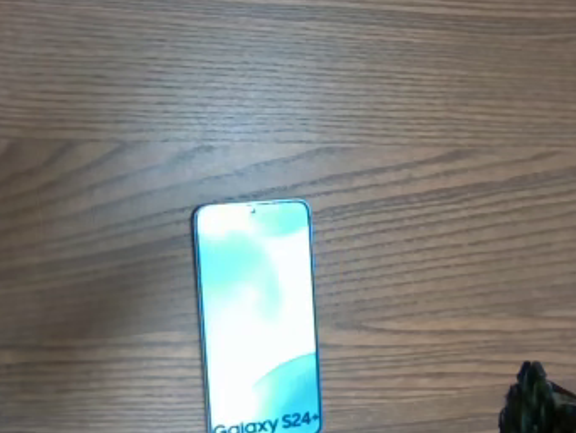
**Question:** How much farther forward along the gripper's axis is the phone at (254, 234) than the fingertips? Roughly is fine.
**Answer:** About 0.23 m.

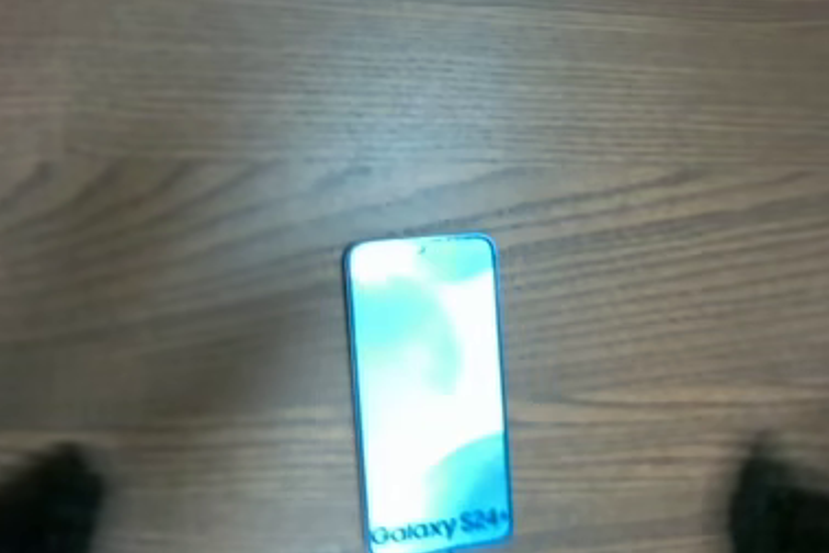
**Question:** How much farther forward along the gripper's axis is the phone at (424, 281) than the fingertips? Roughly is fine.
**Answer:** About 0.23 m.

